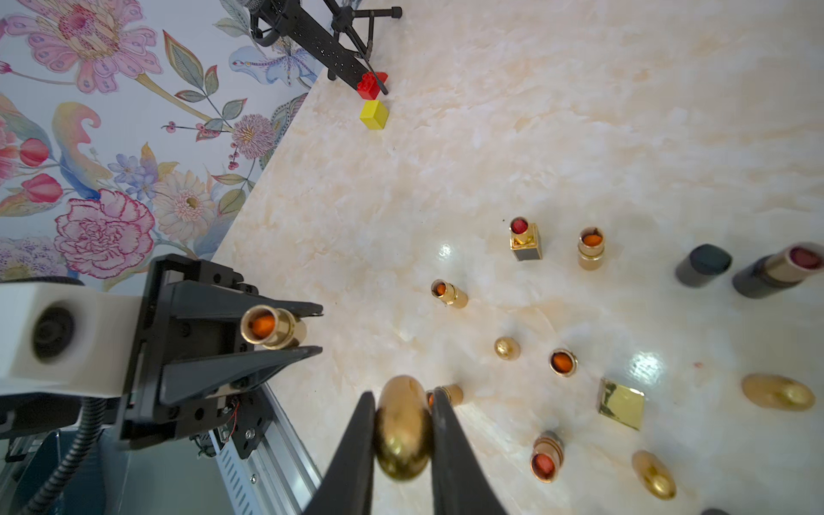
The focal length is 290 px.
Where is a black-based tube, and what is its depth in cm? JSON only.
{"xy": [708, 262], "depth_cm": 18.9}
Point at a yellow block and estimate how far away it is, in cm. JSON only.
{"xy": [376, 113], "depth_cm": 43.8}
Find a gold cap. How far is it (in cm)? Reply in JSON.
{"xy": [507, 349], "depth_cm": 24.0}
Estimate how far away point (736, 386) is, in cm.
19.4
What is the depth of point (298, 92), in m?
0.658
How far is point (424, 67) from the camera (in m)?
0.451
